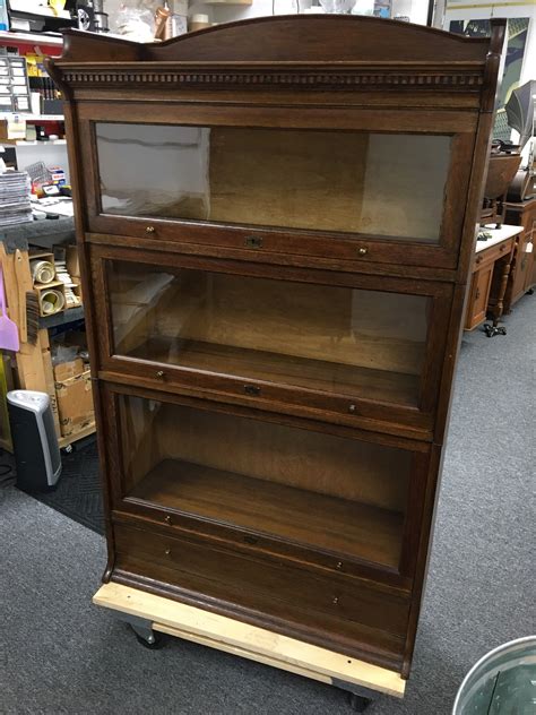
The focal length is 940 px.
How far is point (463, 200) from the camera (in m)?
2.11
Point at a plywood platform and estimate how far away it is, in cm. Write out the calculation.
Position in the image: (249, 642)
Opposite edges: (95, 594), (403, 689)
Size in pixels = sqrt((403 - 95)**2 + (689 - 594)**2) = 322 px
Real size ~ 89.4 cm
Depth = focal length * real size / size in pixels = 940 * 89.4 / 322 = 261.0 cm
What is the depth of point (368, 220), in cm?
232.1
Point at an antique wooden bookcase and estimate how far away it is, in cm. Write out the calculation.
Position in the image: (279, 310)
Opposite edges: (279, 20), (279, 631)
Size in pixels = 631 - 20 = 611 px
Real size ~ 157.5 cm
Depth = focal length * real size / size in pixels = 940 * 157.5 / 611 = 242.3 cm
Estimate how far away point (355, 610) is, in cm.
255.1
